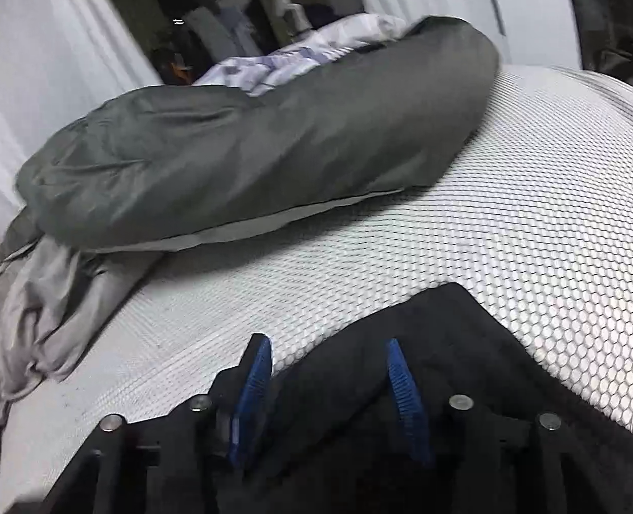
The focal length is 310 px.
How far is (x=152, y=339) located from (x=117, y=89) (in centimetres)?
151.8

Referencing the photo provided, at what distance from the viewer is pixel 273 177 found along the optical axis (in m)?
0.347

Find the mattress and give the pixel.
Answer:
(569, 222)

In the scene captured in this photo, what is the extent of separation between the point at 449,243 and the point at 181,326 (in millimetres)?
372

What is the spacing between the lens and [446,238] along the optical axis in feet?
1.042

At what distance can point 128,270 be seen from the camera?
51.6cm

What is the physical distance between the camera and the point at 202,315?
1.346ft

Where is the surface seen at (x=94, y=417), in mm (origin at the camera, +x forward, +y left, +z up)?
(360, 360, -258)

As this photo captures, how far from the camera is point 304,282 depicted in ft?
1.217

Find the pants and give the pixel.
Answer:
(442,349)

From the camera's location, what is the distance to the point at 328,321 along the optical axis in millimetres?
316

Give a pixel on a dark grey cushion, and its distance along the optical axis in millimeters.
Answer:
(264, 146), 343 millimeters

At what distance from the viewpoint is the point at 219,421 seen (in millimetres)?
75

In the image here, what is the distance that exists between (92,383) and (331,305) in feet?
1.508

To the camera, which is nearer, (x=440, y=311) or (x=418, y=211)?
(x=440, y=311)

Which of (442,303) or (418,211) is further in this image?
(418,211)

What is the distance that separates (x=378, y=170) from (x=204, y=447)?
0.346 m

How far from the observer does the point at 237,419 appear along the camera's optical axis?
0.249 ft

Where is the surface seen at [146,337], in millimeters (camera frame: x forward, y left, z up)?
(435, 273, -128)
